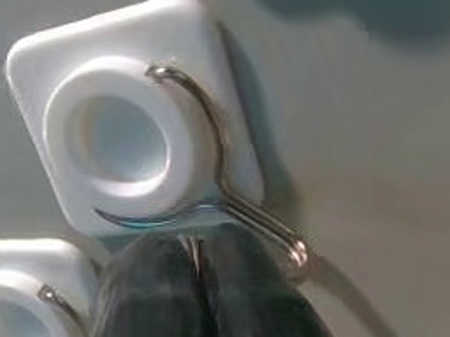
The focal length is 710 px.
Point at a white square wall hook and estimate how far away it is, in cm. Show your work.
Pixel: (122, 139)
Edge pixels: (102, 14), (159, 215)
Apparent span = √((159 − 102)² + (215 − 14)²) = 209 px
Physical span ≈ 3.7 cm
Depth = focal length × physical span / apparent span = 710 × 3.7 / 209 = 12.6 cm
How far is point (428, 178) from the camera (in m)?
0.107
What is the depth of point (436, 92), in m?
0.101
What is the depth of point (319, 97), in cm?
11.1
